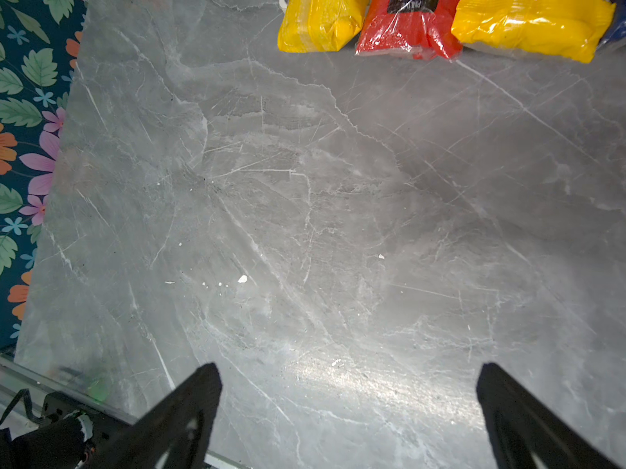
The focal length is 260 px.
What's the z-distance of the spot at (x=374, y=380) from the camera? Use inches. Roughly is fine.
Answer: 10
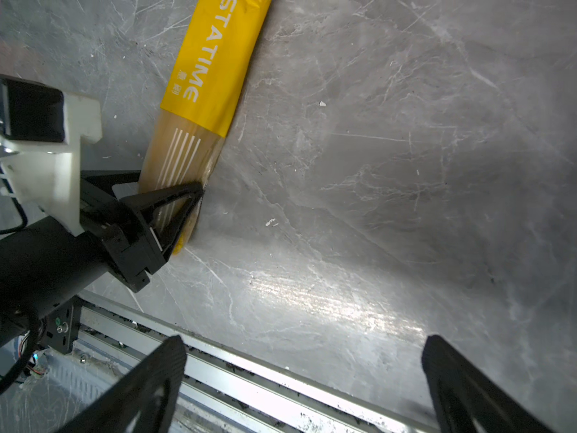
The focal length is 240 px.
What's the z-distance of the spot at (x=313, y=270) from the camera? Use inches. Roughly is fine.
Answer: 9
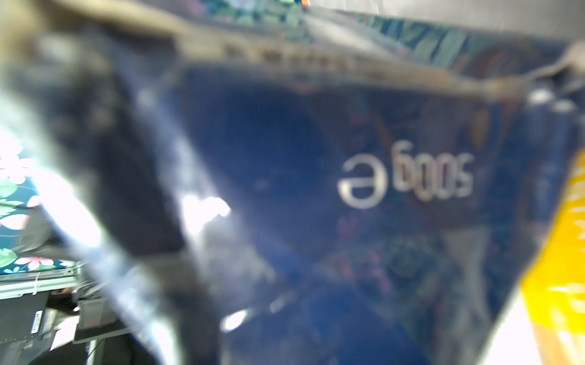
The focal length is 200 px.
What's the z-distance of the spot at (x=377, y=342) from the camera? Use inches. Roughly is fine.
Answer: 4
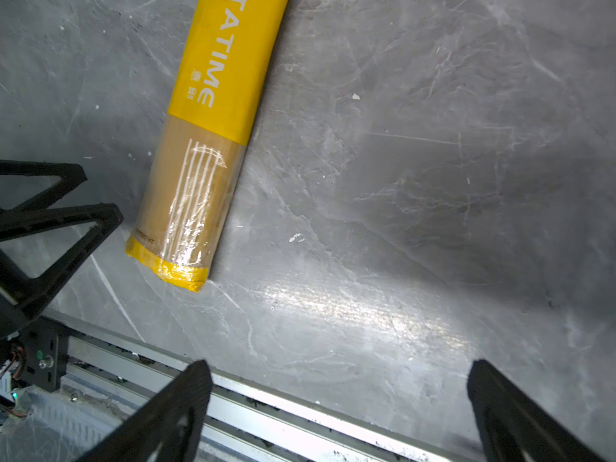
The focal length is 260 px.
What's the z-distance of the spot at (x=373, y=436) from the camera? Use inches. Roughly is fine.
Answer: 8
